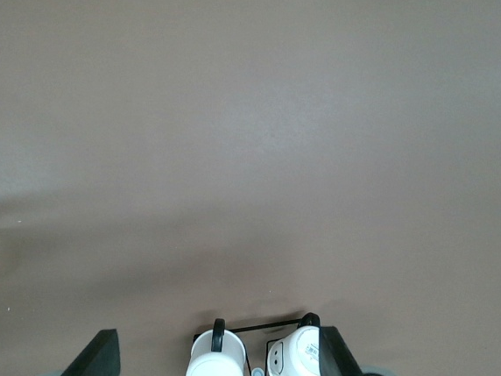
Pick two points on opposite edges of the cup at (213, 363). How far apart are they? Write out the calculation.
True size: about 8.0 cm
Edges: (190, 361), (243, 366)
Size in the image = sqrt((243 - 190)^2 + (366 - 361)^2) = 53 px
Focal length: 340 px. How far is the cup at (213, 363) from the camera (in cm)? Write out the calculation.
Depth = focal length * true size / size in the image = 340 * 8.0 / 53 = 51.3 cm
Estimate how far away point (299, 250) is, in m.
0.633
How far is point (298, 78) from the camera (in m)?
0.588
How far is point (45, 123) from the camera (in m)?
0.593
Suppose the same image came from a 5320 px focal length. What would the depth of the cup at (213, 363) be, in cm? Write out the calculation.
Depth = focal length * true size / size in the image = 5320 * 8.0 / 53 = 803.0 cm
